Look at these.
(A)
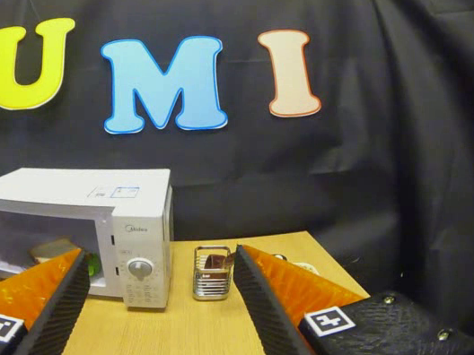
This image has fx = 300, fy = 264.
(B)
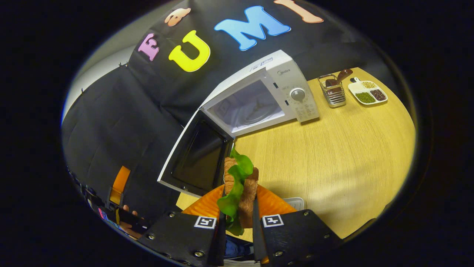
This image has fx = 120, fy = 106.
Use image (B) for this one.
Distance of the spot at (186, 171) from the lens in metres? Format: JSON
{"value_m": 0.286}
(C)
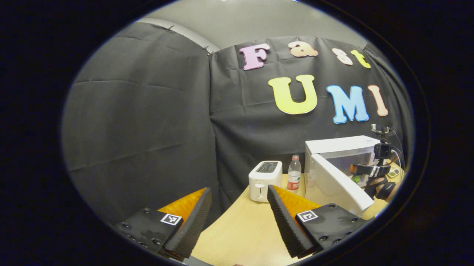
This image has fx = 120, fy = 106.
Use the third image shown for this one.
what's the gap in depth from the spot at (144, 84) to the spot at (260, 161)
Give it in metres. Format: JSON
{"value_m": 0.412}
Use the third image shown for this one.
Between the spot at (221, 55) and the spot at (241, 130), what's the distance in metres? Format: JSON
{"value_m": 0.954}
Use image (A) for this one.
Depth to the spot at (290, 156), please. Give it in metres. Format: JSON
{"value_m": 0.851}
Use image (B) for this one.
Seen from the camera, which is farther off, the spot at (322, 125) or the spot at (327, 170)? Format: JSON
{"value": "spot at (322, 125)"}
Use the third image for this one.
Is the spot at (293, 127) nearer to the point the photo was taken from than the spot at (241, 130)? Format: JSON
{"value": true}
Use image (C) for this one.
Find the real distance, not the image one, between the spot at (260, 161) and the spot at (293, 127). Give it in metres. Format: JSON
{"value_m": 0.376}
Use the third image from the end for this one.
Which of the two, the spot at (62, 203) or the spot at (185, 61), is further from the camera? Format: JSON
{"value": "spot at (185, 61)"}
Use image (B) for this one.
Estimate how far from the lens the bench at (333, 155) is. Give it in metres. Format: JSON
{"value_m": 0.233}
